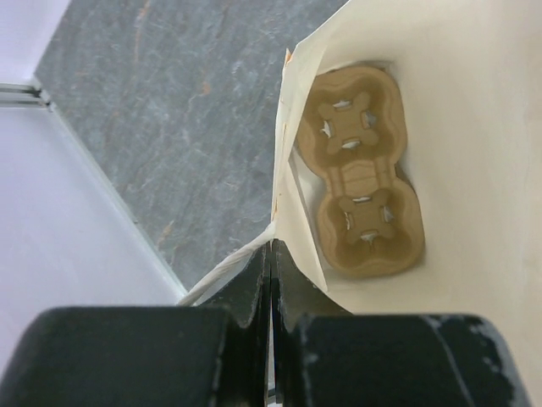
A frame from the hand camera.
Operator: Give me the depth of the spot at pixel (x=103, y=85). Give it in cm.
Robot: 54.0 centimetres.
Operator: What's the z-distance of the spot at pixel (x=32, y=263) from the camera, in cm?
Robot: 49.9 centimetres.
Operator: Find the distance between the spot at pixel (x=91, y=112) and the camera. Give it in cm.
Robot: 56.6 centimetres.
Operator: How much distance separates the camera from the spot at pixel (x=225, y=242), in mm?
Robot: 521 millimetres.
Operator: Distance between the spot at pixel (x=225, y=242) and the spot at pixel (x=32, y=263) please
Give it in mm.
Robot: 294 millimetres.
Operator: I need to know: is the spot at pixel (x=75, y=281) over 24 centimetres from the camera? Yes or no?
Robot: Yes.
